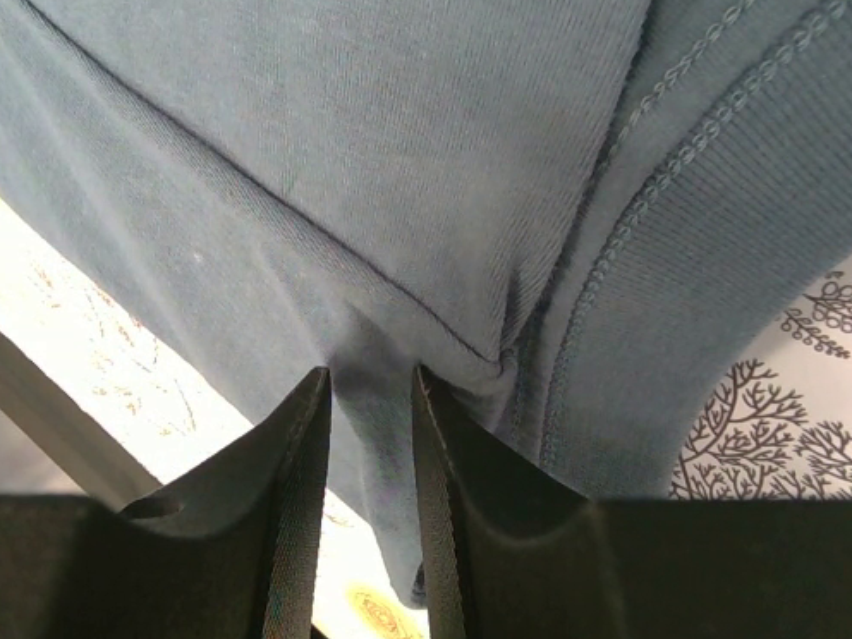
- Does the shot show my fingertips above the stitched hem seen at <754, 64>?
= no
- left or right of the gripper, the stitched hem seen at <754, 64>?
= right
